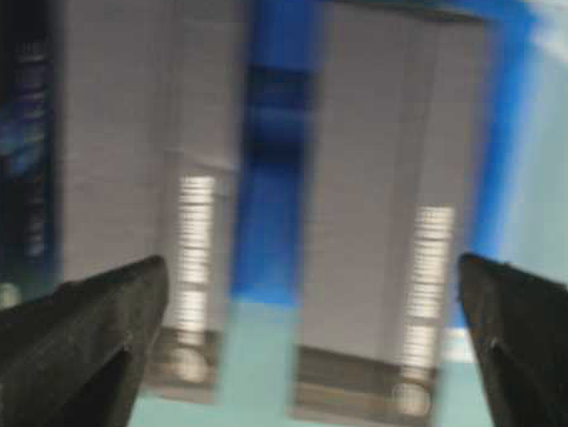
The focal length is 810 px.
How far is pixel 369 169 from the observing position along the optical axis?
251 millimetres

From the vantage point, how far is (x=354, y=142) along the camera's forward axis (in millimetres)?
248

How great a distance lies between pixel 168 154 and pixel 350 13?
78 mm

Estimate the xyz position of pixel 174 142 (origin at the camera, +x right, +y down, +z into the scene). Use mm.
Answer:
(-36, -23, 270)

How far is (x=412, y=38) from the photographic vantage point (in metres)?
0.236

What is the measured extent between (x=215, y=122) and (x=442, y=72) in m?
0.076

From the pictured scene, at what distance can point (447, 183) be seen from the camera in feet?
0.817

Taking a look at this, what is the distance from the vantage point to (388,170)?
0.250 meters

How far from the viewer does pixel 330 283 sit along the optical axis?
0.262 meters

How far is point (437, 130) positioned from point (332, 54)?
0.128ft

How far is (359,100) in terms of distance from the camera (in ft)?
0.802

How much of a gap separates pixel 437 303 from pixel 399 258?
0.020m

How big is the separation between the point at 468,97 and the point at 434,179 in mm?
27

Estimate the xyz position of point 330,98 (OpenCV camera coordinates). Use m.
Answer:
(0.014, -0.035, 0.245)

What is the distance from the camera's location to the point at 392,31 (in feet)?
0.774

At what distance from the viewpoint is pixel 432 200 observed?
9.89 inches

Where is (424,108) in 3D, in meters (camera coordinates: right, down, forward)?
(0.042, -0.031, 0.243)
